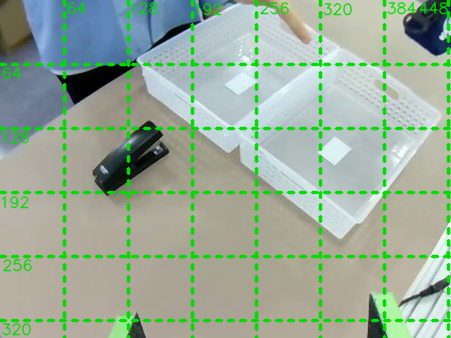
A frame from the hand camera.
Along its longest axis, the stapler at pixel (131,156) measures 11.5 cm.
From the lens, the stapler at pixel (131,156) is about 56.1 cm away.
